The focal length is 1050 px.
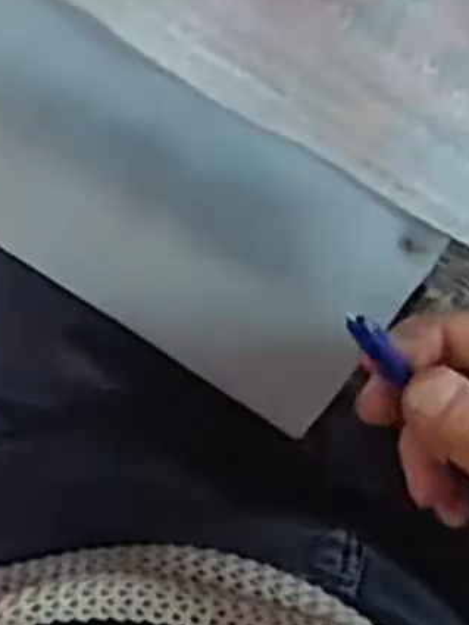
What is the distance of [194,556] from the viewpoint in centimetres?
45.3

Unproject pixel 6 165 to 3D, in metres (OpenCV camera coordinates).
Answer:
(-0.082, -0.052, 0.370)

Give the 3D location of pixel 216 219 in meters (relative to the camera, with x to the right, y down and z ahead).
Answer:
(-0.006, -0.033, 0.377)

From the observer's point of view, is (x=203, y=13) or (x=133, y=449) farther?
(x=133, y=449)

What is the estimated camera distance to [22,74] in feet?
1.191

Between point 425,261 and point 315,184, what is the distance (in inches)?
1.93

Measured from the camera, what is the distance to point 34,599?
42.2 cm

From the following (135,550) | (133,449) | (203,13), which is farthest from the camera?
(133,449)

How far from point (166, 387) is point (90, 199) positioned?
0.160 meters

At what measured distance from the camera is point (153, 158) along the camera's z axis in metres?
0.371

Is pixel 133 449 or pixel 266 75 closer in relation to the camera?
pixel 266 75

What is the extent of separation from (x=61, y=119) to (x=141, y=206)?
42mm

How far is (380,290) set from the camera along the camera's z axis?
1.254 feet

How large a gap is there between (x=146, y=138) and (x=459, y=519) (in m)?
0.163

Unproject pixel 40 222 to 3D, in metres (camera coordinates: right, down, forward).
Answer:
(-0.070, -0.032, 0.375)

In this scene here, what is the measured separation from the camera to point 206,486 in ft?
1.675

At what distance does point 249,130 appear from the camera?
1.206 feet

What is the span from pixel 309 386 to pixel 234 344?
3.1 centimetres

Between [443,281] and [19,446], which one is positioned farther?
[19,446]

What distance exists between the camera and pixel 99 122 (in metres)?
0.367

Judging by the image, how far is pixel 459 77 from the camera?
374 millimetres

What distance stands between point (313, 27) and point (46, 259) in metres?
0.127

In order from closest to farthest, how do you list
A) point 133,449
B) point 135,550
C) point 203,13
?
1. point 203,13
2. point 135,550
3. point 133,449
